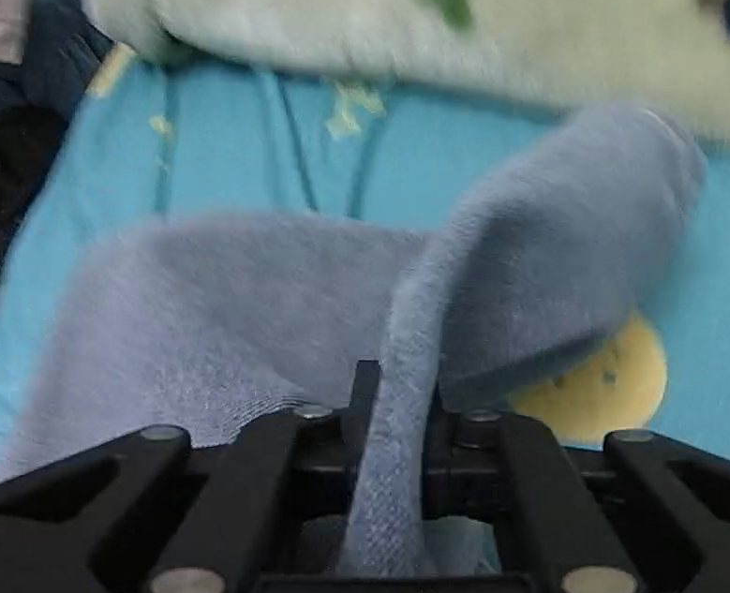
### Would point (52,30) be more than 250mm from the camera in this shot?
yes

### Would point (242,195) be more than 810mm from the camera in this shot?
no

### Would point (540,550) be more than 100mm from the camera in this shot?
no

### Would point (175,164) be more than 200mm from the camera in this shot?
yes

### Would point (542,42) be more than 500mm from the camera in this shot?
no

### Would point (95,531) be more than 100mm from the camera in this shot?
no

